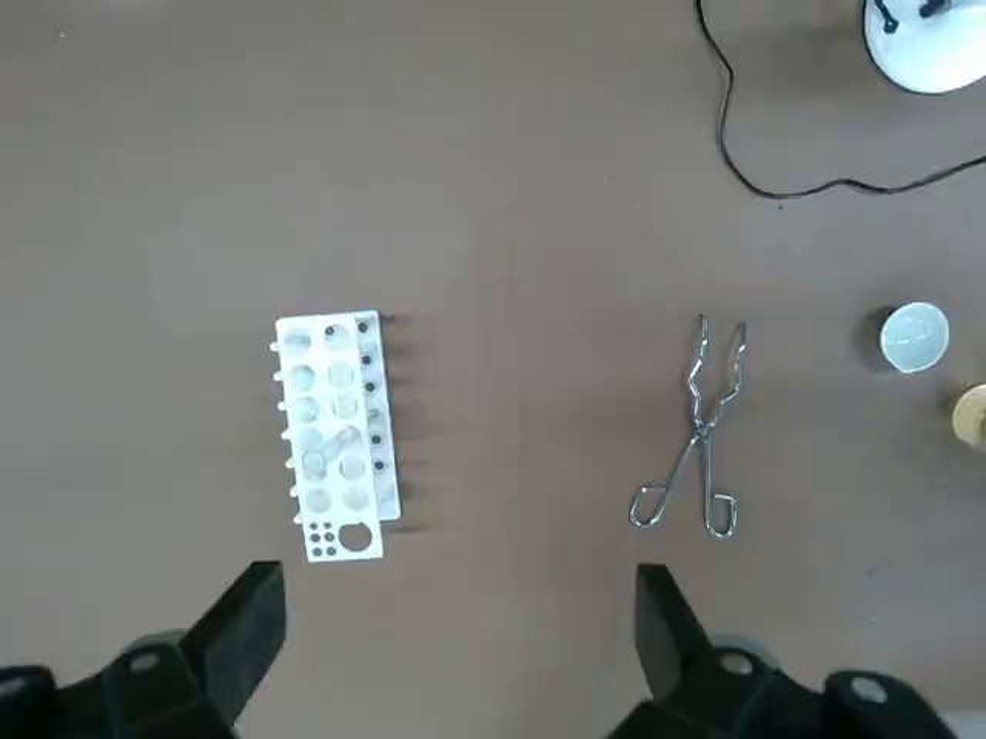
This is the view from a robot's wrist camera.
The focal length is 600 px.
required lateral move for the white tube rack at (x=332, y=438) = left
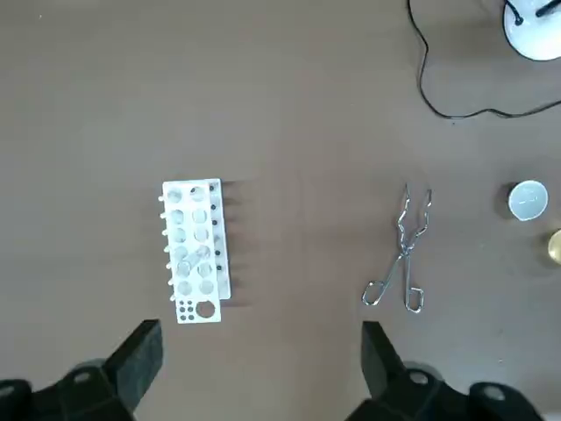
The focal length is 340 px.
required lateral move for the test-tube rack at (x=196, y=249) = left
